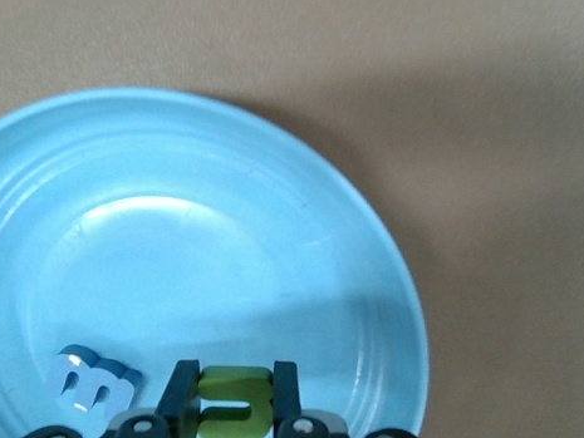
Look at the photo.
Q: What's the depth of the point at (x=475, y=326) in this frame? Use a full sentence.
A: Looking through the camera, the point at (x=475, y=326) is about 190 mm away.
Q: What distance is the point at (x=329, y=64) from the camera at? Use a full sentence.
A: The point at (x=329, y=64) appears at a camera distance of 170 mm.
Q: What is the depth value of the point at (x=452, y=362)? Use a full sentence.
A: From the lens, the point at (x=452, y=362) is about 193 mm away.
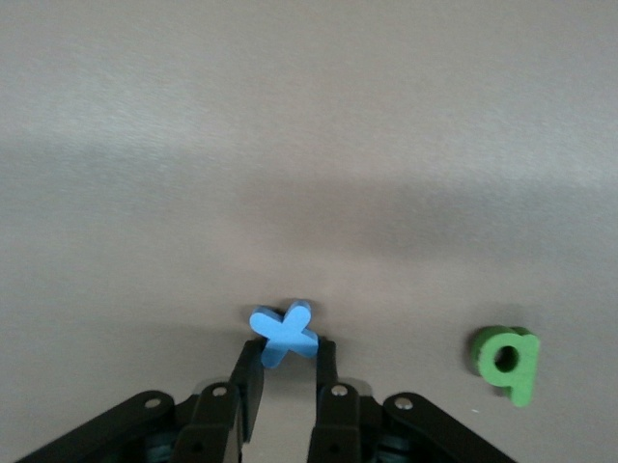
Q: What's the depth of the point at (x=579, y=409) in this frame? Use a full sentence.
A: Looking through the camera, the point at (x=579, y=409) is about 164 mm away.
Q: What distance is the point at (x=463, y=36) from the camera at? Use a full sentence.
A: The point at (x=463, y=36) appears at a camera distance of 139 mm.
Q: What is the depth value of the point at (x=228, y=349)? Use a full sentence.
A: From the lens, the point at (x=228, y=349) is about 160 mm away.
